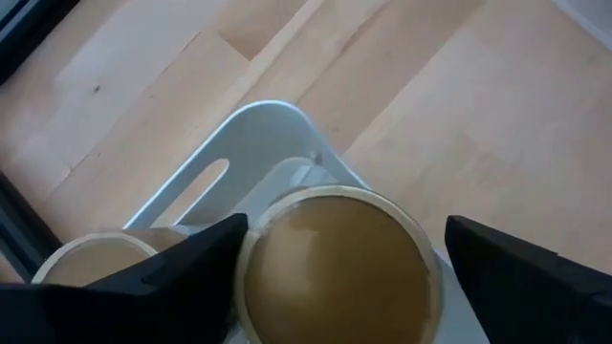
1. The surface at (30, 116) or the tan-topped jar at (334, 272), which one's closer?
The tan-topped jar at (334, 272)
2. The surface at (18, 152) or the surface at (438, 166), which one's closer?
The surface at (438, 166)
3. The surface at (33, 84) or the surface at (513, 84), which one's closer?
The surface at (513, 84)
